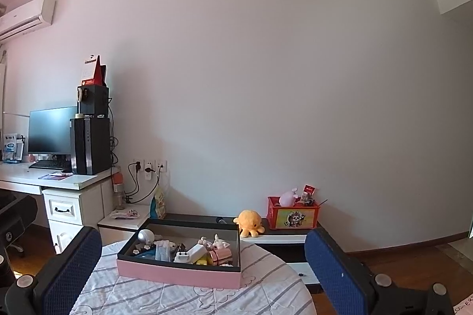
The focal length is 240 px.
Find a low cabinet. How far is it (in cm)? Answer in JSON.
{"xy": [284, 235], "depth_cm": 140.3}
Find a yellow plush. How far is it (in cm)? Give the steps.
Location: (248, 223)
Endpoints: (243, 210), (255, 237)
Apparent size = √((255 - 243)² + (237 - 210)²) = 30 px
True size ≈ 18.2 cm
Distance from the camera = focal length · true size / apparent size = 240 · 18.2 / 30 = 145.6 cm
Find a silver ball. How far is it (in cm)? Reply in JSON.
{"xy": [146, 236], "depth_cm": 59.9}
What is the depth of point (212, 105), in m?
1.650
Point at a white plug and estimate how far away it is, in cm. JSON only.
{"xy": [181, 257], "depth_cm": 52.0}
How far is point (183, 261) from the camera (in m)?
0.517
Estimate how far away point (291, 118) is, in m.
1.600
